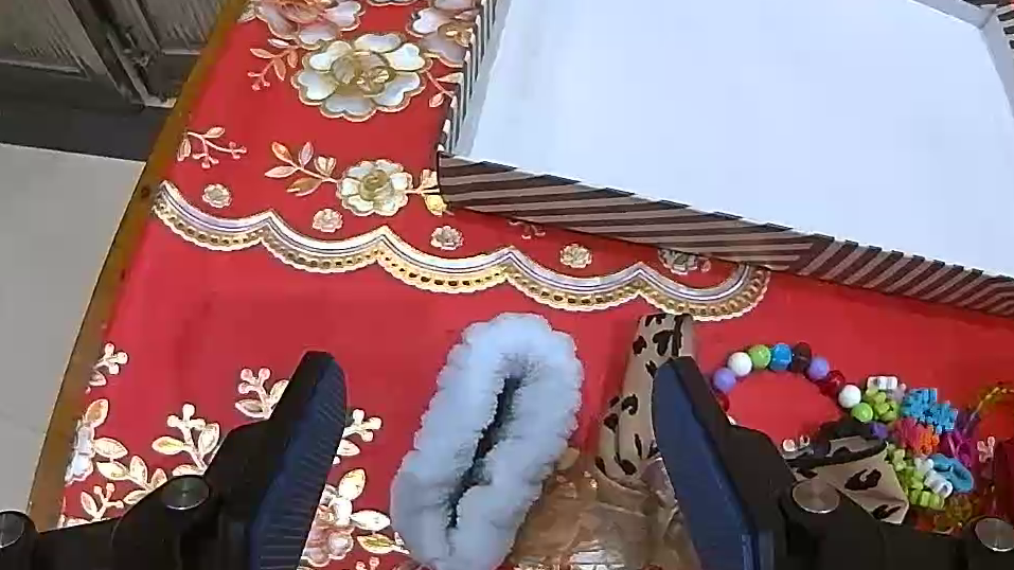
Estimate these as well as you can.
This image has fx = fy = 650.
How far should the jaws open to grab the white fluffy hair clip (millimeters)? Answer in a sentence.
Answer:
The breadth of the white fluffy hair clip is about 40 millimetres.
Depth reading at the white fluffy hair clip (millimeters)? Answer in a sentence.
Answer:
From the lens, the white fluffy hair clip is about 189 millimetres away.
